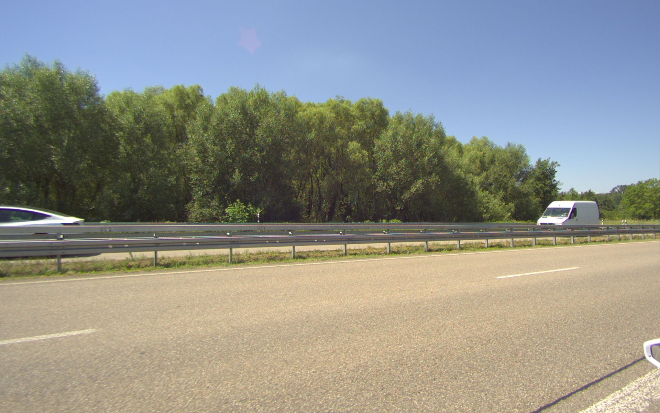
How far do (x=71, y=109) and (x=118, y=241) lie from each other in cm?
2061

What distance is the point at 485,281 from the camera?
739 cm

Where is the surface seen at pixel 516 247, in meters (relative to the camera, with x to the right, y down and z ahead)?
(7.83, 1.59, 14.45)

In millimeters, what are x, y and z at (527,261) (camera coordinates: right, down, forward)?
(6074, 1568, 10523)

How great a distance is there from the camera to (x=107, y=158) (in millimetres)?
25890

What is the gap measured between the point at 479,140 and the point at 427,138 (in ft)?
90.7

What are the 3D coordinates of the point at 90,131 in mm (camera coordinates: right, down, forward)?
(-16010, -4881, 22392)

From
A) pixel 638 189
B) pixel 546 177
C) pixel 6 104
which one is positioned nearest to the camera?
pixel 6 104

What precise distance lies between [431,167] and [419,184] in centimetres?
220

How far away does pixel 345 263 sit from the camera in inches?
374

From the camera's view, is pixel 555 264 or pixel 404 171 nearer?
pixel 555 264

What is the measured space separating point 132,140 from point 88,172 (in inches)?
183

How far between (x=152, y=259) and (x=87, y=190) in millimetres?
20344

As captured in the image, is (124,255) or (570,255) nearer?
(124,255)

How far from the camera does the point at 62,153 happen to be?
70.1ft

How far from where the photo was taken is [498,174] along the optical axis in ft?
162

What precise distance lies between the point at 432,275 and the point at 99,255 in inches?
348

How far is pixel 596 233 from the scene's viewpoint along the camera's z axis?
2362cm

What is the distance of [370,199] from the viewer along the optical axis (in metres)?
41.1

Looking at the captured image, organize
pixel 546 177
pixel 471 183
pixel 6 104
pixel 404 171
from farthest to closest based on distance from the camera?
pixel 546 177, pixel 471 183, pixel 404 171, pixel 6 104

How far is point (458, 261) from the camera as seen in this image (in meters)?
10.2

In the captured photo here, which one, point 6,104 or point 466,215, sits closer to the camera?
point 6,104

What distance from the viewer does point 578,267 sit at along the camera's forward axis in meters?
9.42
